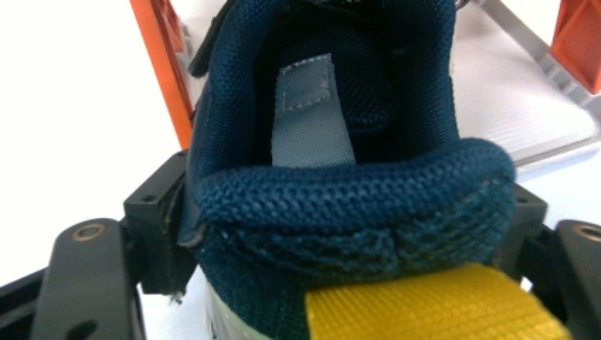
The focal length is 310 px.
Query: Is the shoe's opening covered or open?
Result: The shoe's opening is open, showing the inside.
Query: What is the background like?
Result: Bright white surface
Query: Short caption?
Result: Navy shoe between black gripper jaws
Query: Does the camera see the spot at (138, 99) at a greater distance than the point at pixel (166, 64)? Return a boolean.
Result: True
